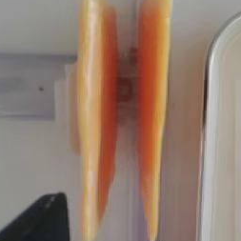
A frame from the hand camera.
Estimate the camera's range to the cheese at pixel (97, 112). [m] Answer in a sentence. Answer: The range from the camera to the cheese at pixel (97, 112) is 0.154m.
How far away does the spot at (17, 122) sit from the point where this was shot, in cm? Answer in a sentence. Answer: Looking through the camera, the spot at (17, 122) is about 25.5cm away.
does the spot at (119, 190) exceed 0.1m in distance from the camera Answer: Yes
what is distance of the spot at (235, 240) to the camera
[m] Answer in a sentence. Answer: Along the camera's viewing axis, the spot at (235, 240) is 0.262m out.
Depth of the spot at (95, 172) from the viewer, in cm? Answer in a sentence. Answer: The z-distance from the camera to the spot at (95, 172) is 15.5cm.
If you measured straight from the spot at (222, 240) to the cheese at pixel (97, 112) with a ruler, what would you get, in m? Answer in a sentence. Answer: The actual distance between the spot at (222, 240) and the cheese at pixel (97, 112) is close to 0.145m.
